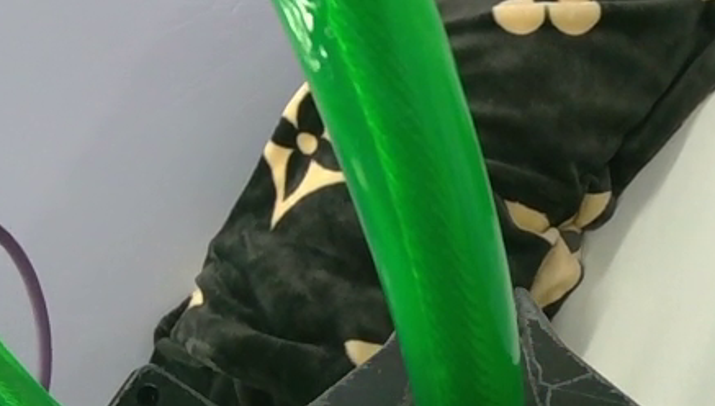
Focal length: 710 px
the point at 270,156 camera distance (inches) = 25.8
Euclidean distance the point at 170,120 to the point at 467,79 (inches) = 13.0
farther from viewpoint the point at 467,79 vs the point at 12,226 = point at 12,226
